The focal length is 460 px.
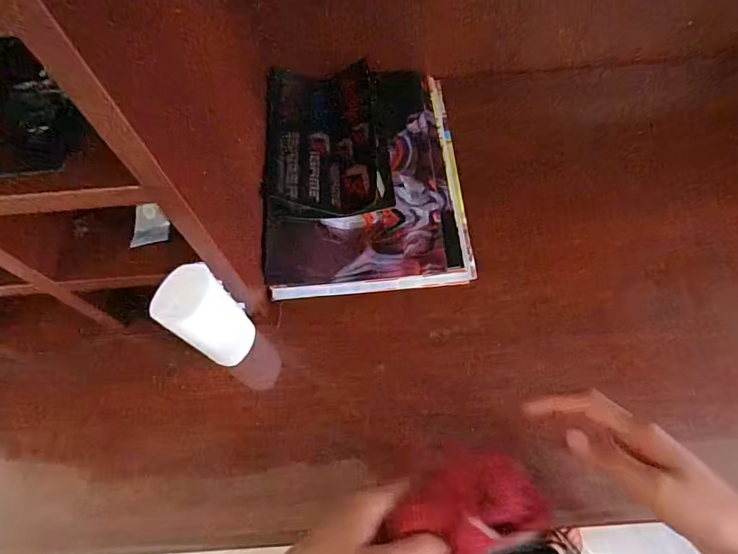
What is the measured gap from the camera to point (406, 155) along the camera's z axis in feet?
1.784

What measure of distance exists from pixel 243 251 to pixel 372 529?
290mm

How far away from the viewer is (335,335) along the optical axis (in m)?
0.487

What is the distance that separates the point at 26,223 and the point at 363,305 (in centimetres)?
29.8

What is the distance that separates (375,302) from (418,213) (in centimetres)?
10.9

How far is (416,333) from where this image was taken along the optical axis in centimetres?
48.9

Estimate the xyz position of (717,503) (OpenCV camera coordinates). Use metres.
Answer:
(0.202, 0.132, 0.269)

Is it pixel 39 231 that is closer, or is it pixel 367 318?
pixel 39 231

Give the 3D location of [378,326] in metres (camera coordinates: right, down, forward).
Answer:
(0.010, 0.052, 0.487)

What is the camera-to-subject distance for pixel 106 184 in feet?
1.317

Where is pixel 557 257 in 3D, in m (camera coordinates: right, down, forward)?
(0.357, -0.036, 0.877)

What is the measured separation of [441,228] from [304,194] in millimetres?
155

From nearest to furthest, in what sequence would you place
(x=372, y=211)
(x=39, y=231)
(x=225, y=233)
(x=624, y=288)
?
(x=39, y=231)
(x=225, y=233)
(x=372, y=211)
(x=624, y=288)

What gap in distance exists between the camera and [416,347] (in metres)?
0.488

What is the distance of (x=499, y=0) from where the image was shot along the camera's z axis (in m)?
0.569

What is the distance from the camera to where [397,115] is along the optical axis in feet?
1.838

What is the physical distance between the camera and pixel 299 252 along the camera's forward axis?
1.616 feet

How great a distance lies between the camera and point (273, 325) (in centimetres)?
48.1

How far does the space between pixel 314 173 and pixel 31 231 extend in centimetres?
27.3

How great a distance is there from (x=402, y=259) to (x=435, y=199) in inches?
3.30

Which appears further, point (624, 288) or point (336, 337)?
point (624, 288)

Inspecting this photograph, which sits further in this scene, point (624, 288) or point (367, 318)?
point (624, 288)

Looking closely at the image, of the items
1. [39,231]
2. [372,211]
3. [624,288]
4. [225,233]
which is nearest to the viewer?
[39,231]
